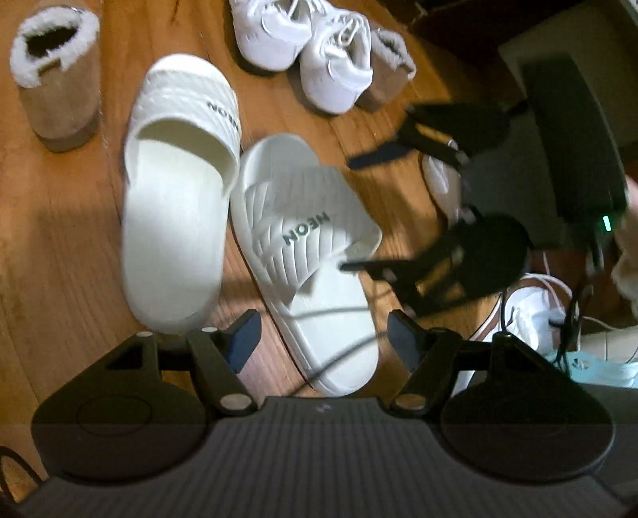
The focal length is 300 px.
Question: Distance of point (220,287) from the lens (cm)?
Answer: ~24.2 cm.

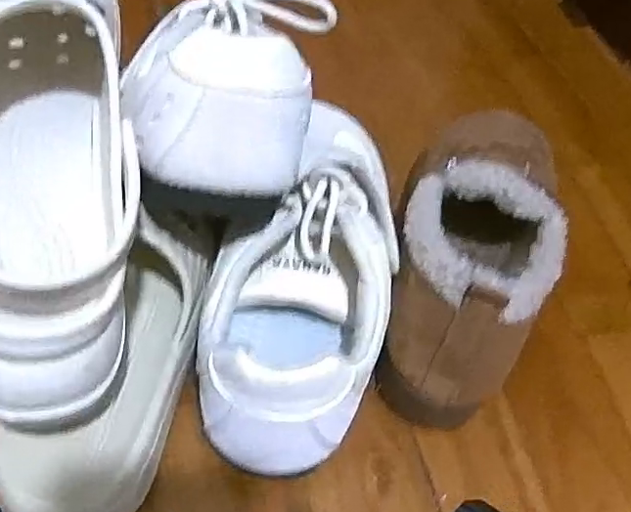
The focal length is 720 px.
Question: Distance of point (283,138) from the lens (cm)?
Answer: ~32.3 cm.

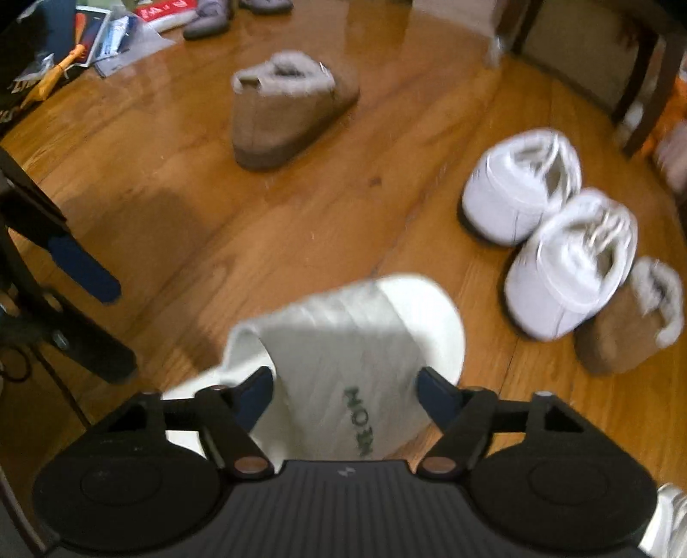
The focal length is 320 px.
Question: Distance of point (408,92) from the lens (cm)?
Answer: ~41.1 cm.

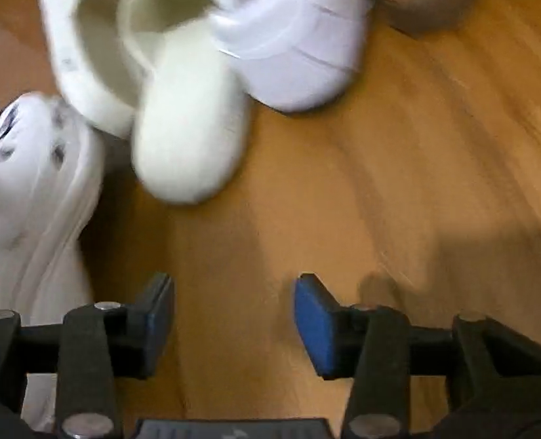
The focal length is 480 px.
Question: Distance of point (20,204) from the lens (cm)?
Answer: ~25.7 cm.

